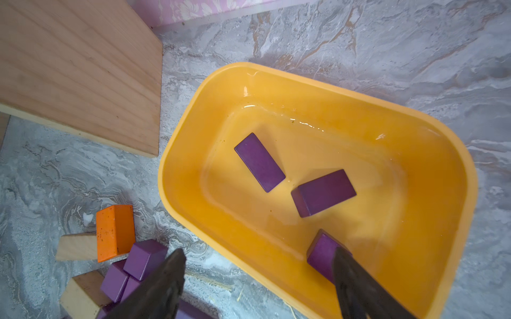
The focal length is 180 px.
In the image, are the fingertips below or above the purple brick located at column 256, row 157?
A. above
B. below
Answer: B. below
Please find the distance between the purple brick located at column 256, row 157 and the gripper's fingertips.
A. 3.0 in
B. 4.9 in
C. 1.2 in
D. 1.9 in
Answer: B. 4.9 in
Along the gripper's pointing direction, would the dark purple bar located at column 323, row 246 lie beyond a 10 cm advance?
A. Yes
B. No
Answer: B. No
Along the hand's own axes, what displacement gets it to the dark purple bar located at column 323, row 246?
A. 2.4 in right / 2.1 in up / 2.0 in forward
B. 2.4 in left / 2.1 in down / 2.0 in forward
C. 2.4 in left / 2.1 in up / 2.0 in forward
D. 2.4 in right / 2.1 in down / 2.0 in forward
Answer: D. 2.4 in right / 2.1 in down / 2.0 in forward
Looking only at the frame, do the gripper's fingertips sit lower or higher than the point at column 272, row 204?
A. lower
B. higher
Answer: A. lower
